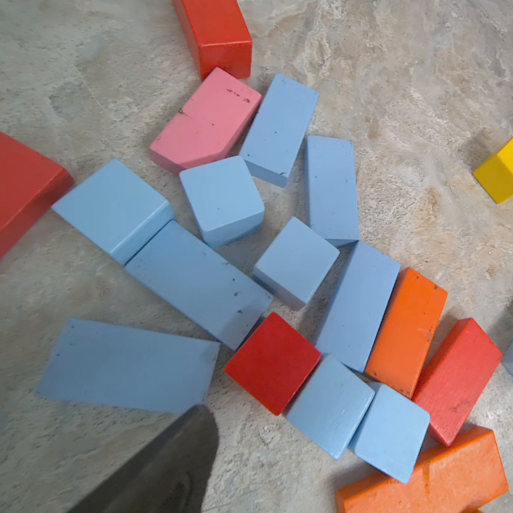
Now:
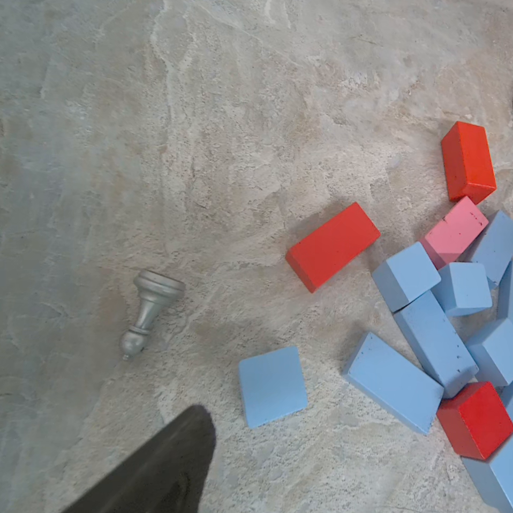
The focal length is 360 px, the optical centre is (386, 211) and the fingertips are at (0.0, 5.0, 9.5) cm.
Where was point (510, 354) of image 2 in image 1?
[302, 265]
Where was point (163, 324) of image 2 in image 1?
out of view
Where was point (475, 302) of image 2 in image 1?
[232, 215]
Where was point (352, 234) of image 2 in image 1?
[1, 187]
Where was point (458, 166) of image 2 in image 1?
[188, 26]
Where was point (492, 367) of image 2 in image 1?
[283, 290]
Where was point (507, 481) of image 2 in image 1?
[317, 427]
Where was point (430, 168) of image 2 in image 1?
[162, 45]
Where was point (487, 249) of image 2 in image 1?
[262, 133]
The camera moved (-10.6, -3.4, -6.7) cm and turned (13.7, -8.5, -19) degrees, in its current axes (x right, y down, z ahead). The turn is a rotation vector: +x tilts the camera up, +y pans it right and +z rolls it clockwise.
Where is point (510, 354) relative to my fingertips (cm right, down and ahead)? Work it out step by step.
Match in image 1: (302, 265)
Lens distortion: small
Without the rotation = (302, 265) rotated by (-13.7, 8.5, 19) degrees = (325, 330)
Disparity in x = 325 - 510 = -185 px
Pixels from centre = 325 - 386 = -61 px
Depth = (focal length * move right - pixels from centre * move ahead) / disparity = (360 * (-10.6) - (-61) * (-6.7)) / (-185) = (-3816 - 408.7) / (-185) = -4224.7 / (-185) = 22.8 cm
Right of the camera ~ 7.9 cm
Down from the camera ~ 8.5 cm
From the fingertips = (right, down, depth) - fingertips = (7.9, 8.5, 22.8) - (0.0, 5.0, 9.5) = (7.9, 3.5, 13.3) cm
Is that point where the fingertips would close? no
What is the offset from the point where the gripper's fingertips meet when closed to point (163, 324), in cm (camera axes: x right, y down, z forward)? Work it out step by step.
Match in image 1: out of view, so can't triangulate
Depth by eye ~ 19.2 cm
Right of the camera ~ -11.9 cm
Down from the camera ~ 5.6 cm
From the fingertips = (right, down, depth) - fingertips = (-11.9, 5.6, 19.2) - (0.0, 5.0, 9.5) = (-11.9, 0.6, 9.7) cm
Is that point where the fingertips would close? no
